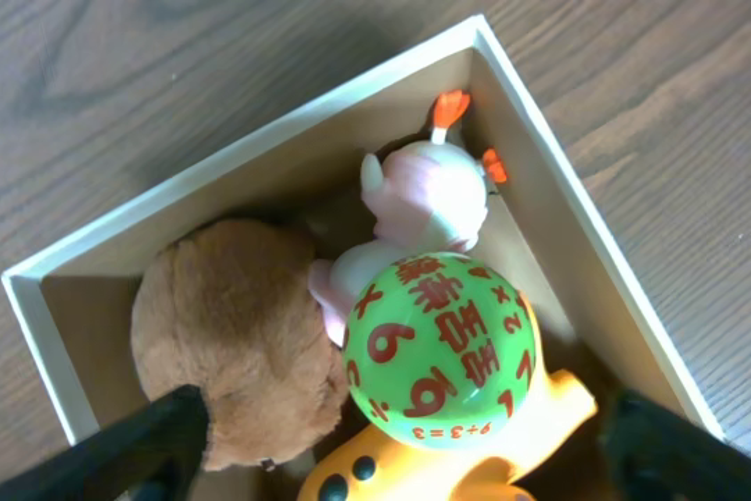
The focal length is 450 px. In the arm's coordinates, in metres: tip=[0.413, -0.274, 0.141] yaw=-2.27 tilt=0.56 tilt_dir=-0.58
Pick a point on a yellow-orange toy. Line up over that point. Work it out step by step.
Yellow-orange toy: at (377, 471)
Where the gripper would land: (400, 388)
Error right in the image ≈ -0.012 m
Error up in the image ≈ -0.042 m
Image right, in the arm's axes = (cos(yaw), sin(yaw)) = (cos(-2.27), sin(-2.27)) = (-0.644, -0.765)
Image up, in the arm's axes = (-sin(yaw), cos(yaw)) = (0.765, -0.644)
Move = error right * image right + error up * image up = -0.012 * (-0.644, -0.765) + (-0.042) * (0.765, -0.644) = (-0.024, 0.036) m
Goal = tip + move = (0.413, -0.274) + (-0.024, 0.036) = (0.389, -0.238) m
Distance to move = sqrt((-0.024)^2 + 0.036^2) = 0.043 m
Lined up before the move (within 0.02 m)? 0.043 >= 0.02, so no
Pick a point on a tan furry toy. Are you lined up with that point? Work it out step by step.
Tan furry toy: at (230, 336)
Where the gripper would land: (400, 388)
Error right in the image ≈ -0.064 m
Error up in the image ≈ 0.009 m
Image right, in the arm's axes = (cos(yaw), sin(yaw)) = (cos(-2.27), sin(-2.27)) = (-0.644, -0.765)
Image up, in the arm's axes = (-sin(yaw), cos(yaw)) = (0.765, -0.644)
Move = error right * image right + error up * image up = -0.064 * (-0.644, -0.765) + 0.009 * (0.765, -0.644) = (0.048, 0.043) m
Goal = tip + move = (0.413, -0.274) + (0.048, 0.043) = (0.461, -0.231) m
Distance to move = sqrt(0.048^2 + 0.043^2) = 0.064 m
Lined up (within 0.02 m)? 0.064 >= 0.02, so no
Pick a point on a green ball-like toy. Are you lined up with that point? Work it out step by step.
Green ball-like toy: at (440, 354)
Where the gripper would land: (400, 388)
Error right in the image ≈ 0.011 m
Error up in the image ≈ 0.009 m
Image right, in the arm's axes = (cos(yaw), sin(yaw)) = (cos(-2.27), sin(-2.27)) = (-0.644, -0.765)
Image up, in the arm's axes = (-sin(yaw), cos(yaw)) = (0.765, -0.644)
Move = error right * image right + error up * image up = 0.011 * (-0.644, -0.765) + 0.009 * (0.765, -0.644) = (0.000, -0.014) m
Goal = tip + move = (0.413, -0.274) + (0.000, -0.014) = (0.413, -0.288) m
Distance to move = sqrt(0.000^2 + (-0.014)^2) = 0.014 m
Lined up (within 0.02 m)? 0.014 < 0.02, so yes
